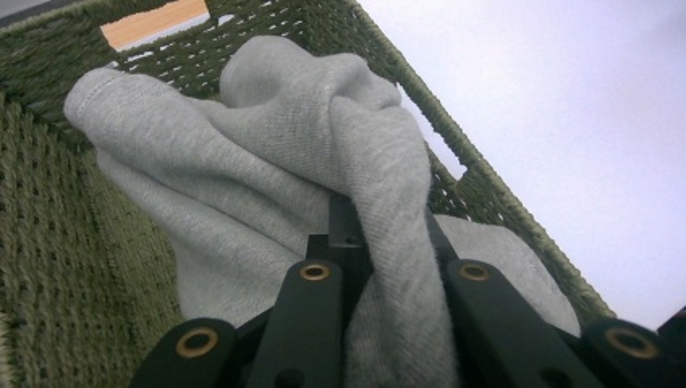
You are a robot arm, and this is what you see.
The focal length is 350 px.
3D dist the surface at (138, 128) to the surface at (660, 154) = 0.435 m.
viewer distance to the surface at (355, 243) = 0.085 m.
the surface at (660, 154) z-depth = 0.336 m.
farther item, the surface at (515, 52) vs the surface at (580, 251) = The surface at (515, 52).
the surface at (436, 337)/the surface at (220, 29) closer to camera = The surface at (436, 337).
